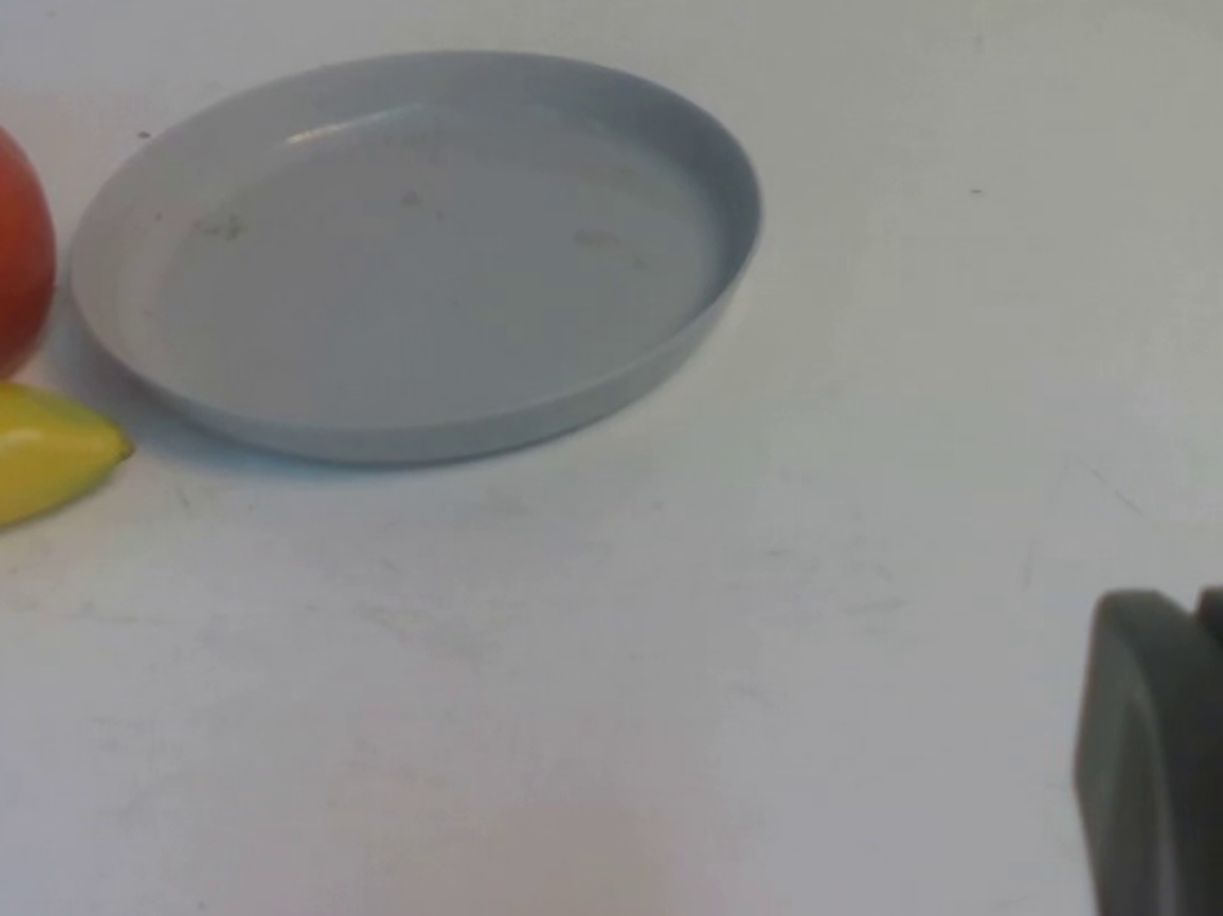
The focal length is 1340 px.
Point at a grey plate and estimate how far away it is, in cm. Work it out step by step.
Position in the image: (419, 247)
Edge pixels: (73, 298), (759, 222)
Size in the image = √((759 - 73)² + (298 - 222)²) = 690 px
Actual size ≈ 18.1 cm
Distance = focal length · actual size / size in the image = 1340 · 18.1 / 690 = 35.2 cm
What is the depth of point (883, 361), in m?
0.348
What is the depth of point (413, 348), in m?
0.350
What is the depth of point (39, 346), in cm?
35.6
